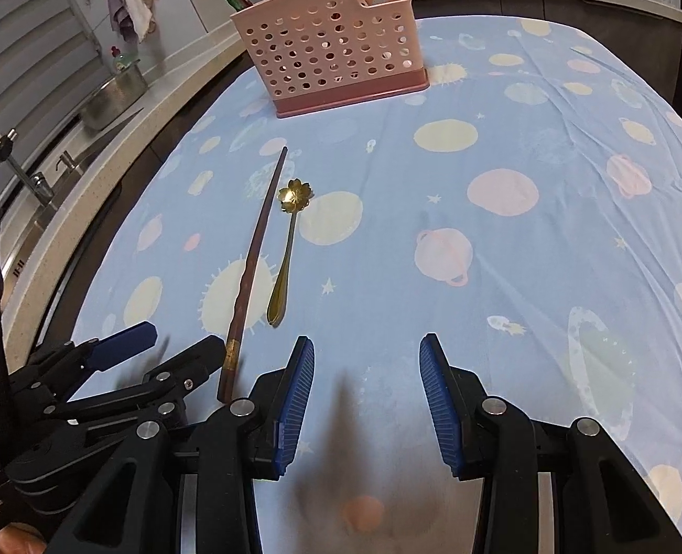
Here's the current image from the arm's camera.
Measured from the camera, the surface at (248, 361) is 0.185 metres away.
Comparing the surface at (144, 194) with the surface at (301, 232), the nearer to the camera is the surface at (301, 232).
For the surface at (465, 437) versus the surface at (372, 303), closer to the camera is the surface at (465, 437).
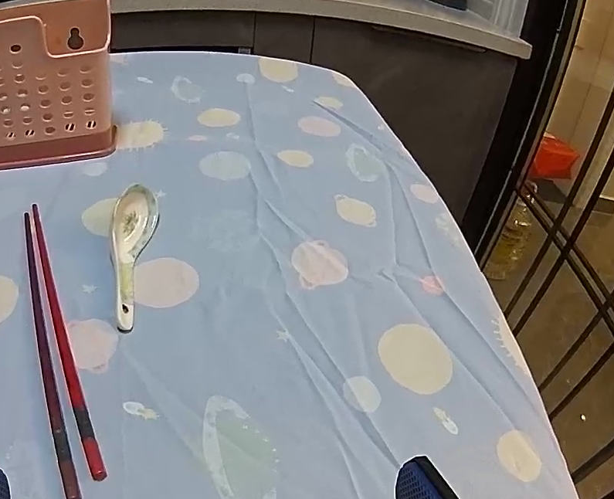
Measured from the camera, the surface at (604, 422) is 0.861 metres away.
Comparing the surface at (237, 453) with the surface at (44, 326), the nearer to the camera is the surface at (237, 453).
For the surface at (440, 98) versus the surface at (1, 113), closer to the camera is the surface at (1, 113).
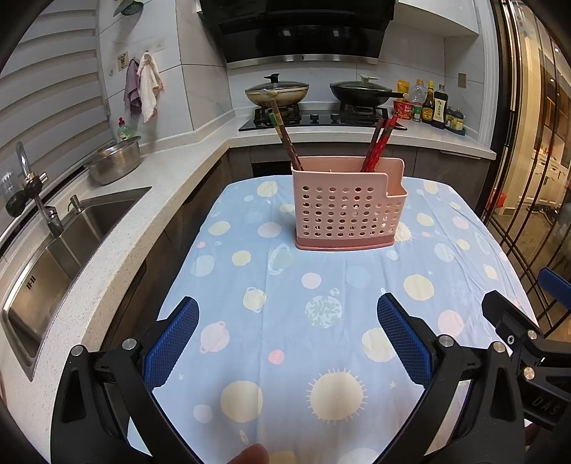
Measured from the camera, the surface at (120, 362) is 0.051 metres away.
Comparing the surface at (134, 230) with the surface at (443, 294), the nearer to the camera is the surface at (443, 294).
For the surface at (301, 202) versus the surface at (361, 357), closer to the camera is the surface at (361, 357).
